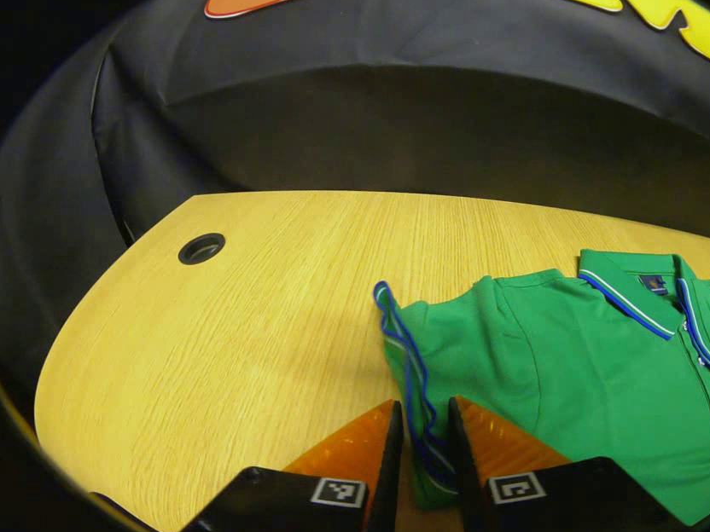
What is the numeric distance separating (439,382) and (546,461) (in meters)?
0.079

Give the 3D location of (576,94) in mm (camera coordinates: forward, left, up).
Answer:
(142, -188, 195)

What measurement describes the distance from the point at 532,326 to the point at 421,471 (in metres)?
0.117

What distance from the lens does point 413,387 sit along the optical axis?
12.5 cm

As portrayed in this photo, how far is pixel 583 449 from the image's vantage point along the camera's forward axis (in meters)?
0.070

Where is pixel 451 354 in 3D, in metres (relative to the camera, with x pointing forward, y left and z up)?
(0.134, -0.051, -0.055)

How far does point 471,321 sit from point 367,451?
10.3 centimetres

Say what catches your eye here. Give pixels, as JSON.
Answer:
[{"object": "wooden table", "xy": [234, 345]}]

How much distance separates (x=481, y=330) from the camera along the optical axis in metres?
0.139

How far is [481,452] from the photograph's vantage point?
64 millimetres

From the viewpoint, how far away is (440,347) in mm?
139

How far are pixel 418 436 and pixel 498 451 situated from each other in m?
0.052

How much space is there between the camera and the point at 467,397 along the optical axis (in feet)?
0.376

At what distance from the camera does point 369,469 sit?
6.5 centimetres

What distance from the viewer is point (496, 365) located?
0.400 ft
